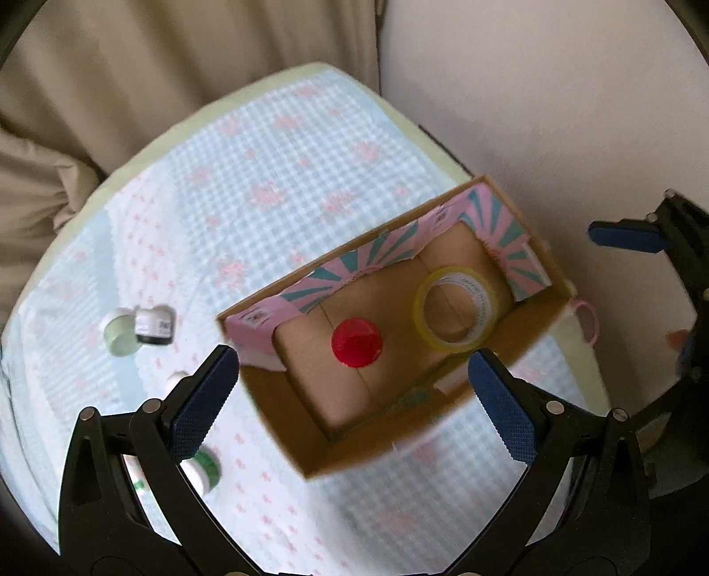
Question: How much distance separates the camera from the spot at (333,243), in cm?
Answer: 38.9 centimeters

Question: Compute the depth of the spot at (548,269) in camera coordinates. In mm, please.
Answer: 233 millimeters

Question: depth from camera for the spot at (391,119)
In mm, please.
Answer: 447 millimeters

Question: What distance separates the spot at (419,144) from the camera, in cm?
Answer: 42.6 centimeters

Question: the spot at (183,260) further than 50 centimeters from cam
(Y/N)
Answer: N

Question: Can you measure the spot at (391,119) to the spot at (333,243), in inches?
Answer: 10.9 inches

